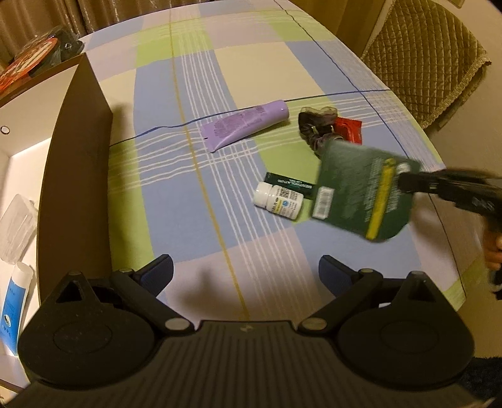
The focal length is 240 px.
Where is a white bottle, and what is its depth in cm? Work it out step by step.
Pixel: (283, 201)
Edge pixels: (254, 191), (300, 208)
Apparent size = √((300 - 254)² + (208 - 191)²) = 49 px
Physical size ≈ 4.8 cm
Distance from the camera = focal length × physical size / apparent size = 240 × 4.8 / 49 = 23.5 cm
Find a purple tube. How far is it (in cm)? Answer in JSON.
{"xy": [222, 132], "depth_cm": 27.1}
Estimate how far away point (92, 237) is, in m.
0.180
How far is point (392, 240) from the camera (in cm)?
23.8
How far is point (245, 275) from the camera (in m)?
0.216
